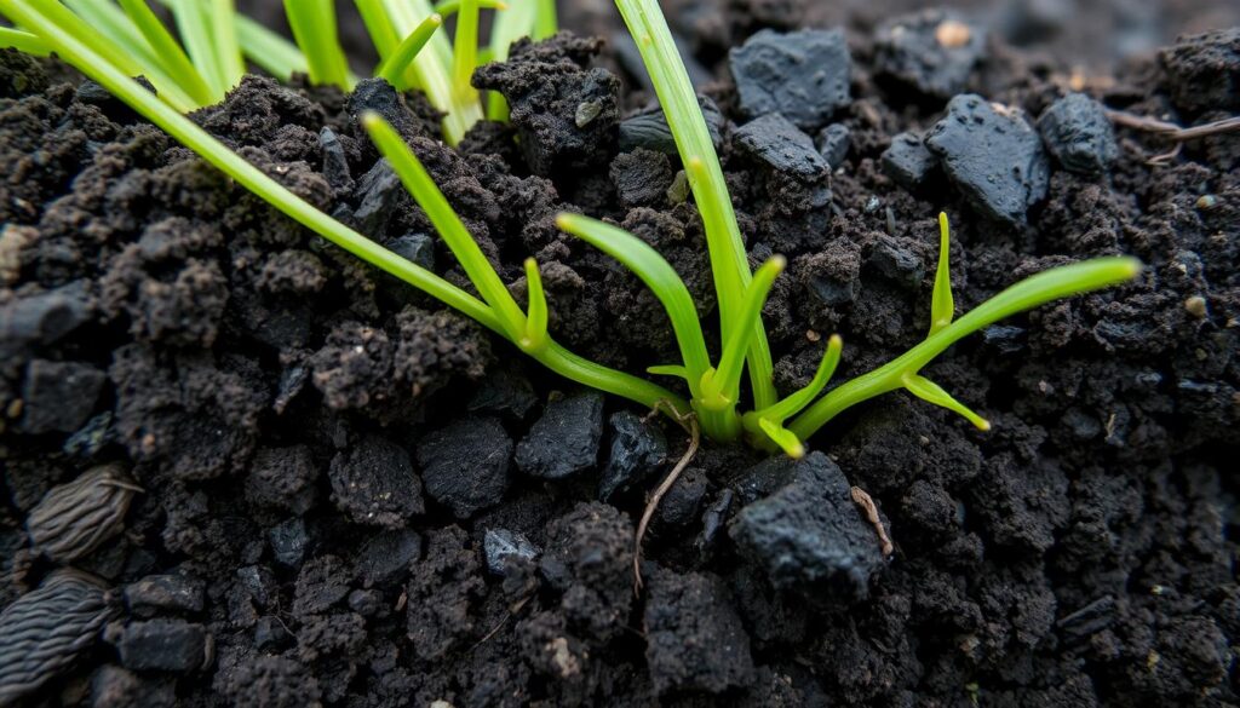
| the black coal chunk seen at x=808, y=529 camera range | 14 cm |
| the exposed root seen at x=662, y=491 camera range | 16 cm |
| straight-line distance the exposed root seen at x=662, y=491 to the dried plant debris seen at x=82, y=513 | 9 cm |
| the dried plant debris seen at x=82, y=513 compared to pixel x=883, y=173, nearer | the dried plant debris seen at x=82, y=513 |
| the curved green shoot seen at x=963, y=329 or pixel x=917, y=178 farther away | pixel x=917, y=178 |
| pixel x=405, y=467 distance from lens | 16 cm |
